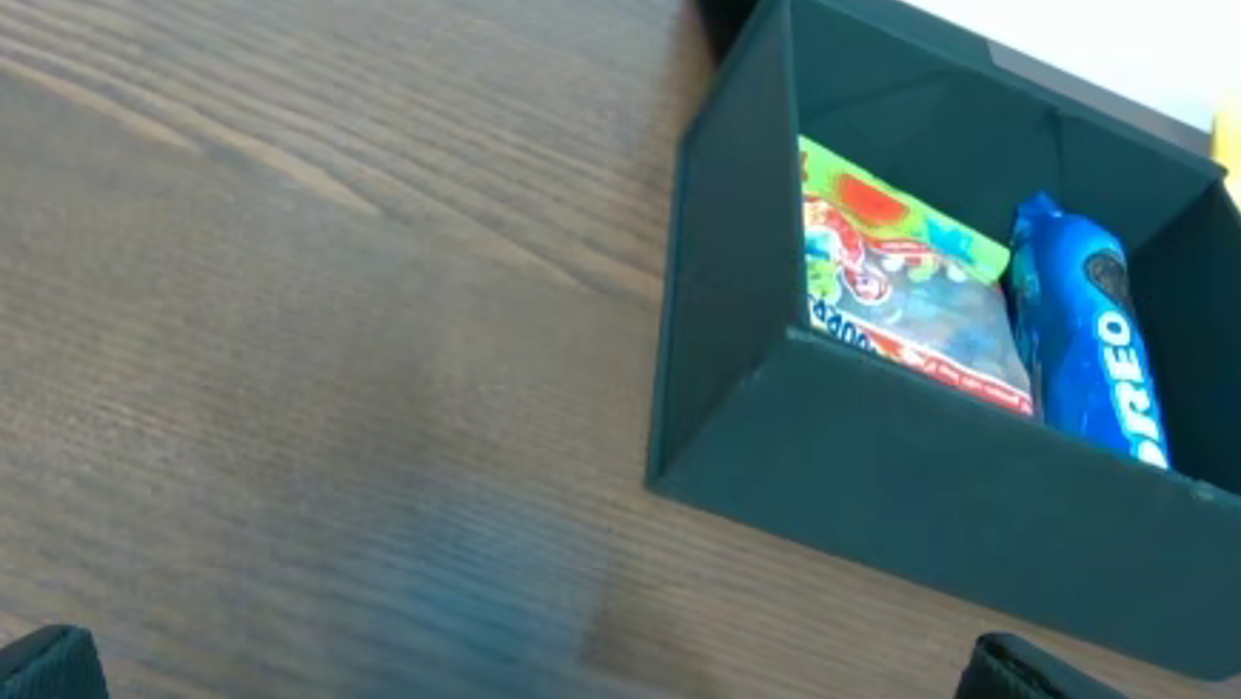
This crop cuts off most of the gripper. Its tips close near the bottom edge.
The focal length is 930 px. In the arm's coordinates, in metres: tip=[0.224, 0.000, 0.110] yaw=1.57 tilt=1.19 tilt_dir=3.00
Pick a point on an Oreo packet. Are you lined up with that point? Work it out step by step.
Oreo packet: pixel (1071, 292)
Going straight down, the gripper lands: below the image
Error right in the image ≈ 0.238 m
Error up in the image ≈ 0.202 m
Image right, in the arm's axes = (cos(yaw), sin(yaw)) = (cos(1.57), sin(1.57)) = (0.001, 1.000)
Image up, in the arm's axes = (-sin(yaw), cos(yaw)) = (-1.000, 0.001)
Move = error right * image right + error up * image up = 0.238 * (0.001, 1.000) + 0.202 * (-1.000, 0.001) = (-0.202, 0.238) m
Goal = tip + move = (0.224, 0.000) + (-0.202, 0.238) = (0.022, 0.238) m
Distance to move = sqrt((-0.202)^2 + 0.238^2) = 0.312 m
Lined up (within 0.02 m)? 0.312 >= 0.02, so no
